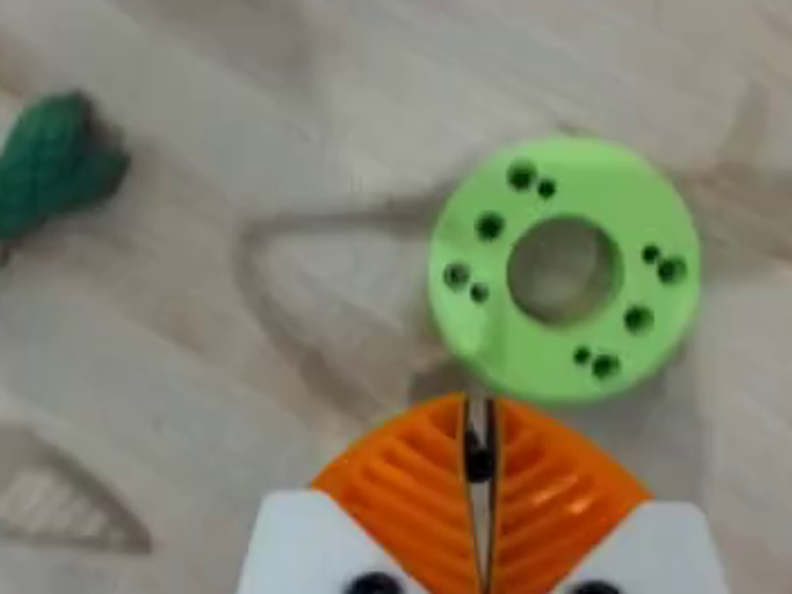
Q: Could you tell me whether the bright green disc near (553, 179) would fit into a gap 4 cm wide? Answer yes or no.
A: No.
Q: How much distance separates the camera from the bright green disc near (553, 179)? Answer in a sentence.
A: The depth of the bright green disc near (553, 179) is 263 mm.
